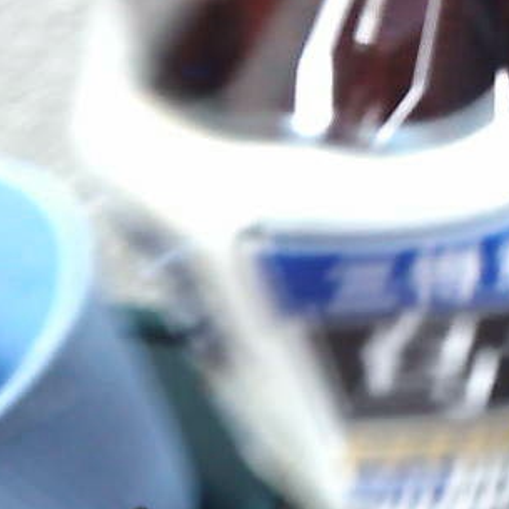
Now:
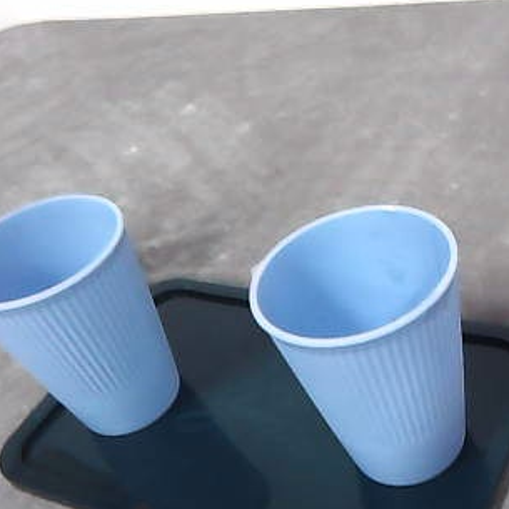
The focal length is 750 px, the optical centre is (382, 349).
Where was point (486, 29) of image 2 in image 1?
out of view
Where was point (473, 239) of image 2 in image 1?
hidden
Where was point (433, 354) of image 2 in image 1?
[56, 476]
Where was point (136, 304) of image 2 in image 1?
out of view
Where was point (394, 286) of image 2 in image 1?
[18, 305]
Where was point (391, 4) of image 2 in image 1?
out of view
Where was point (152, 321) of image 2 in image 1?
out of view
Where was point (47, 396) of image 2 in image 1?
out of view
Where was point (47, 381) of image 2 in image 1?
out of view
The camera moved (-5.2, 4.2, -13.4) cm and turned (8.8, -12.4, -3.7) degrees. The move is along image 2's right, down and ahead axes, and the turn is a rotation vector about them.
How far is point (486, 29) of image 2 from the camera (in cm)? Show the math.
Match in image 1: out of view, so can't triangulate
Depth by eye: about 65.3 cm
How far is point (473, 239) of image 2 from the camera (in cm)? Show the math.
Match in image 1: hidden, so can't triangulate
Depth by eye: about 45.8 cm
